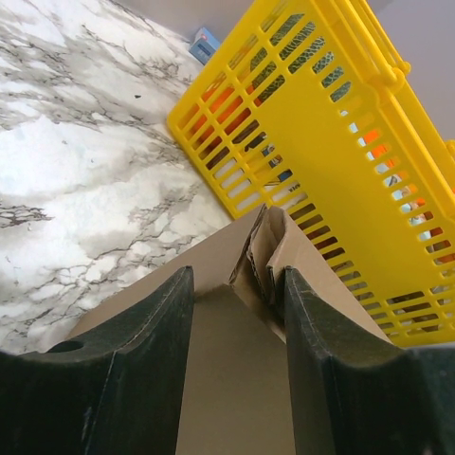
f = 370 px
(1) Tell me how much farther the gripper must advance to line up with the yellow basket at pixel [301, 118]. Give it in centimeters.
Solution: 23.9 centimetres
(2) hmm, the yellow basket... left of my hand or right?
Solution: right
